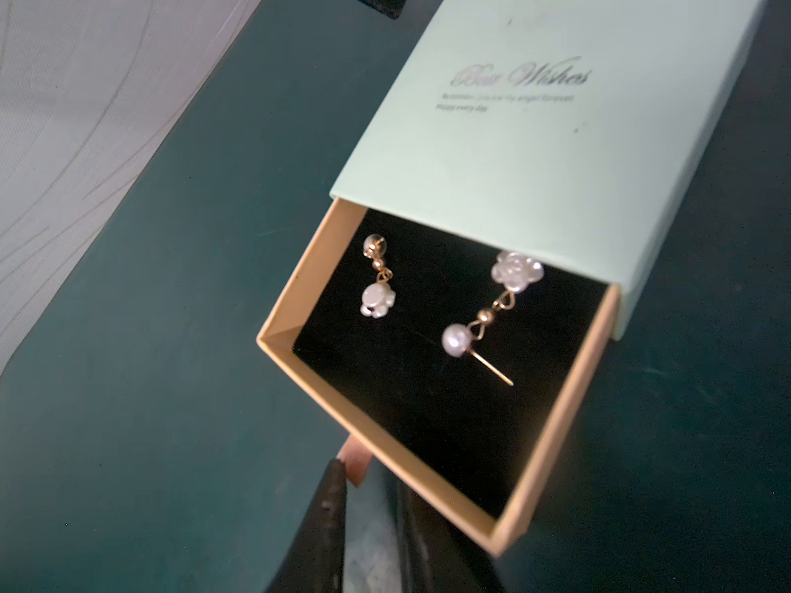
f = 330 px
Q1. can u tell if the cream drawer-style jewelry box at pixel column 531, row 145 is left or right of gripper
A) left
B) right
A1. B

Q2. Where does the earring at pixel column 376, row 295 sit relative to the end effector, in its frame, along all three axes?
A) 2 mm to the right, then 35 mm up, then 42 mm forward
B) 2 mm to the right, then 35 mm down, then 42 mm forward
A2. A

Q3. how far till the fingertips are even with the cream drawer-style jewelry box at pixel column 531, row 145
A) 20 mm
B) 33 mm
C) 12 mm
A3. B

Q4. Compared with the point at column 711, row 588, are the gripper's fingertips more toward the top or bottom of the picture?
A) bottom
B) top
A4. B

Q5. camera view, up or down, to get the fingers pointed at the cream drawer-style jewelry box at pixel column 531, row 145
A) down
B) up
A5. B

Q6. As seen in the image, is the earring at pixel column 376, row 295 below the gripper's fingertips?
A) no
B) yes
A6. A

